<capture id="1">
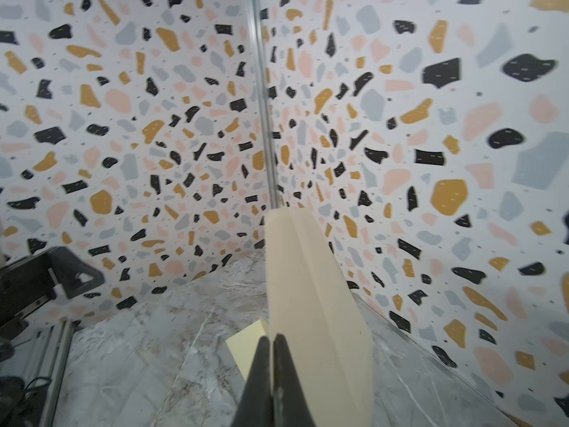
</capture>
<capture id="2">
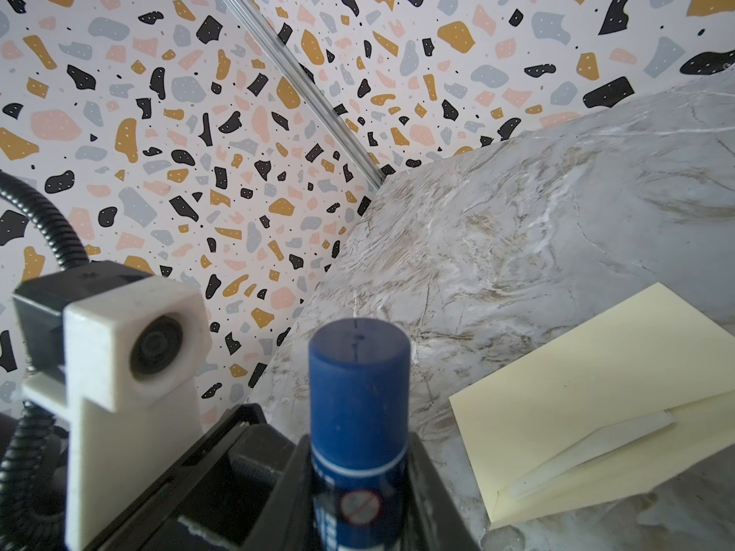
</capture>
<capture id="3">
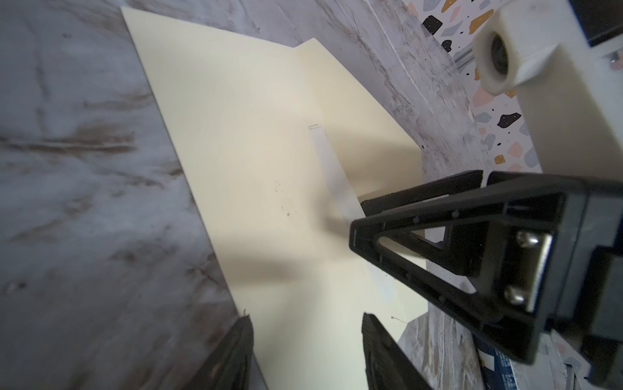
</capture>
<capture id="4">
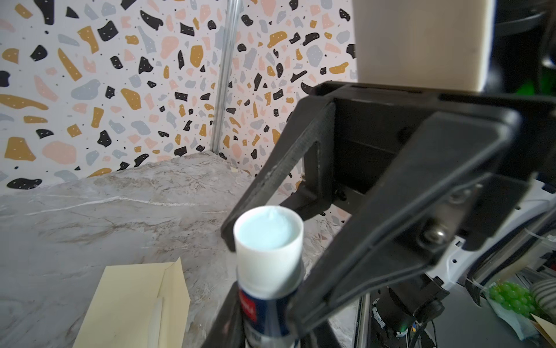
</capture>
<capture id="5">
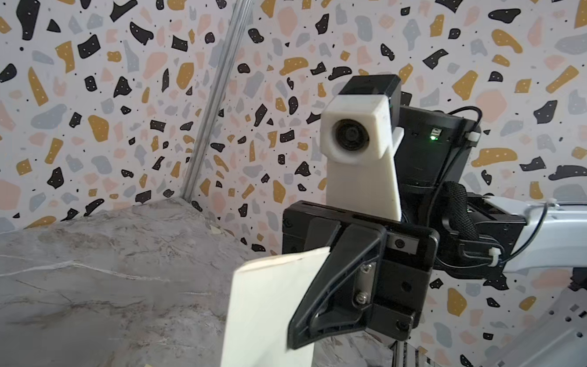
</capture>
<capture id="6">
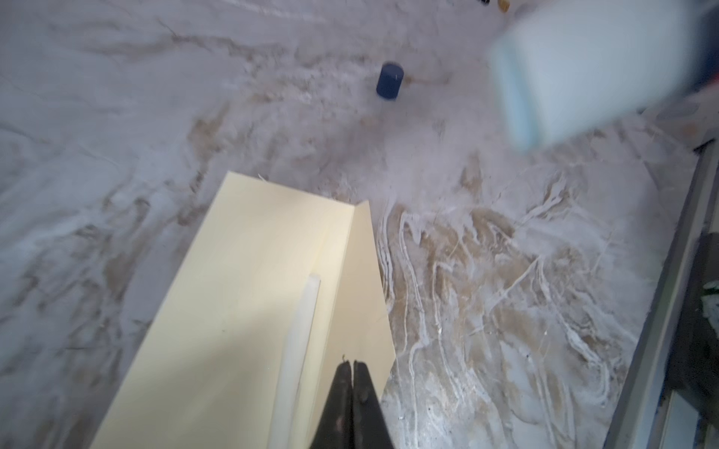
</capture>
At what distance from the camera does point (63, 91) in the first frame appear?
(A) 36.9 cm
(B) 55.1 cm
(B) 55.1 cm
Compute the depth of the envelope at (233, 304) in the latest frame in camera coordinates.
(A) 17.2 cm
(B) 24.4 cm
(A) 17.2 cm
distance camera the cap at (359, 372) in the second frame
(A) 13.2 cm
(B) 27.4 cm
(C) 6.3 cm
(C) 6.3 cm
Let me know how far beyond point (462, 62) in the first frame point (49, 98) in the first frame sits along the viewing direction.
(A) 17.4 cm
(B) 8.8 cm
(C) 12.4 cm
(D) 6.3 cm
(A) 17.4 cm
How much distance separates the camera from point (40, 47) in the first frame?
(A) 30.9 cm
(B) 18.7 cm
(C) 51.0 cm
(C) 51.0 cm
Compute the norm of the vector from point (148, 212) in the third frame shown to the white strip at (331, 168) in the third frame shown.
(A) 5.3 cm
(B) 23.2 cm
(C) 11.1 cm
(C) 11.1 cm
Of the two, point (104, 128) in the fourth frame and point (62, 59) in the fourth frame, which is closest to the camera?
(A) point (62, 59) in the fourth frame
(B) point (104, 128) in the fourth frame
(A) point (62, 59) in the fourth frame
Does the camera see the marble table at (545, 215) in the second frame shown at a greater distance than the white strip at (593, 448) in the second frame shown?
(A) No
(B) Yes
(B) Yes
